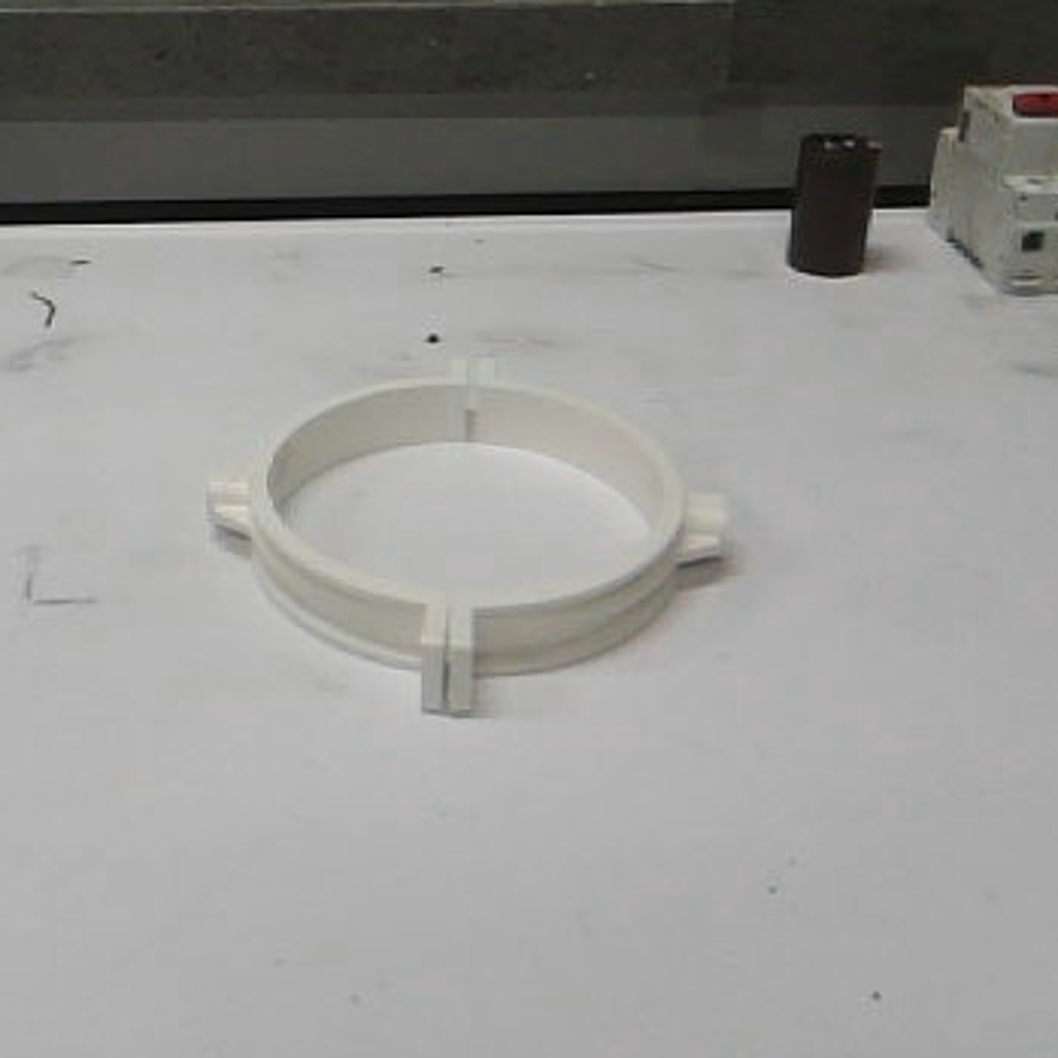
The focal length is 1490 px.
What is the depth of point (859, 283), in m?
0.588
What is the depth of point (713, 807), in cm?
33.0
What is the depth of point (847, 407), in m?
0.496
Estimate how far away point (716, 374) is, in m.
0.517
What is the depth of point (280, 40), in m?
0.622
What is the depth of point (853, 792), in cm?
33.3
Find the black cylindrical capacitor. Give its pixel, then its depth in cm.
(835, 177), 57.4 cm
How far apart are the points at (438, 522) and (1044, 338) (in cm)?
25.7
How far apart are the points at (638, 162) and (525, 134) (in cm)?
5.1
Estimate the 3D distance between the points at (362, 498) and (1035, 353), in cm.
25.6
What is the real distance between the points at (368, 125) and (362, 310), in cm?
11.5
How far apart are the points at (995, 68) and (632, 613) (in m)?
0.366
